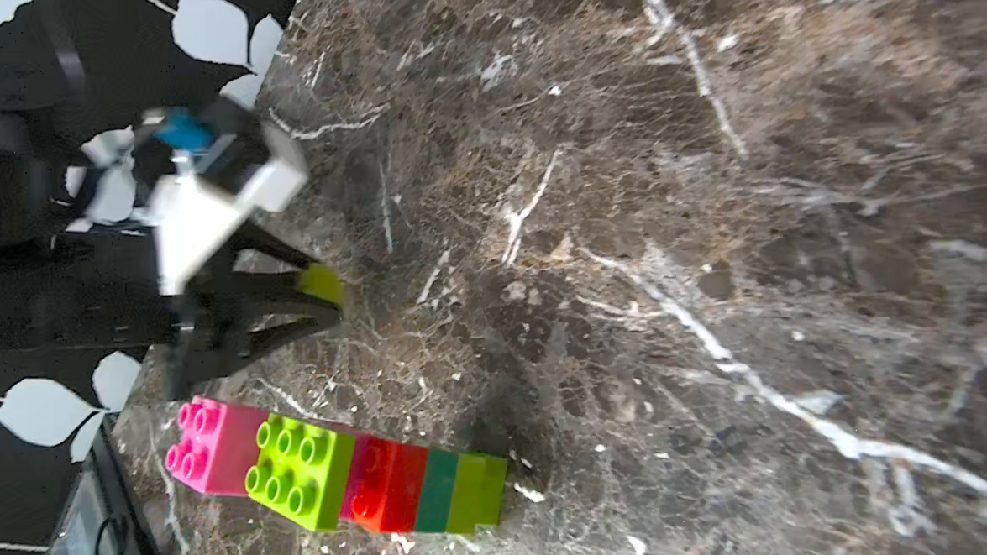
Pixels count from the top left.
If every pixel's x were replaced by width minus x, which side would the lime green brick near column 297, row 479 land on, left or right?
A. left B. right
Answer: B. right
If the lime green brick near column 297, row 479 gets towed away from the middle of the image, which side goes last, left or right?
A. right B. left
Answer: A. right
